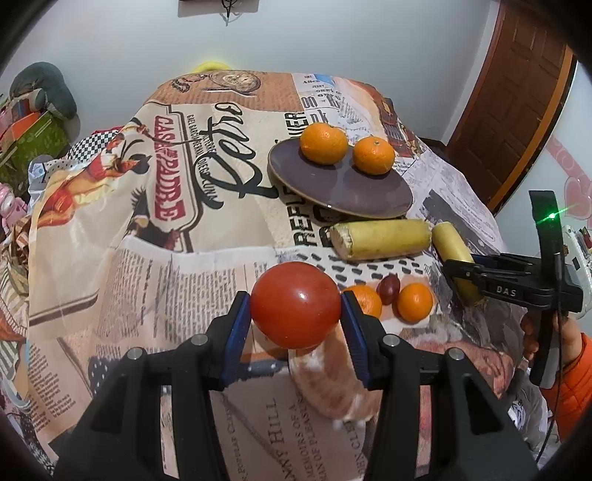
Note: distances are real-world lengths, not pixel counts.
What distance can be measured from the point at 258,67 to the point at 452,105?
1.753m

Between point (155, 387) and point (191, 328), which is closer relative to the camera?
point (155, 387)

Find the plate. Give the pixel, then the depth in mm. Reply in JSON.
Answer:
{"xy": [333, 185], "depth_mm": 274}

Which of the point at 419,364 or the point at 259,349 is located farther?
the point at 259,349

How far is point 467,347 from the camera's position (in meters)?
0.160

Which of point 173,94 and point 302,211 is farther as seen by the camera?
point 173,94

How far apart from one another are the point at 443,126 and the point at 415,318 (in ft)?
7.644

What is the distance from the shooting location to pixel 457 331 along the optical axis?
0.570ft

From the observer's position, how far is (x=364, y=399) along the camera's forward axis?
11.3 cm

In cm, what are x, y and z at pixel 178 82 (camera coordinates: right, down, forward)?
(-26.1, -34.5, 36.5)

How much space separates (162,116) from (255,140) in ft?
0.619

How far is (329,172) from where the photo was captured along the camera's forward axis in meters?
0.296

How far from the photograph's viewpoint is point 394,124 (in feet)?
1.502

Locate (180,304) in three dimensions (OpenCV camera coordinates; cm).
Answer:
(-9.3, 5.3, 16.0)

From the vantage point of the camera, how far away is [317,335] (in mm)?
104

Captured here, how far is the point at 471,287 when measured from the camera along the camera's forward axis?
0.193 metres

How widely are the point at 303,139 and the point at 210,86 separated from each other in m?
0.295

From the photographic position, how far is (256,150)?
31.3 centimetres

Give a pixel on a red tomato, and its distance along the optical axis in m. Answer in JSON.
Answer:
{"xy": [296, 304], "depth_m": 0.101}
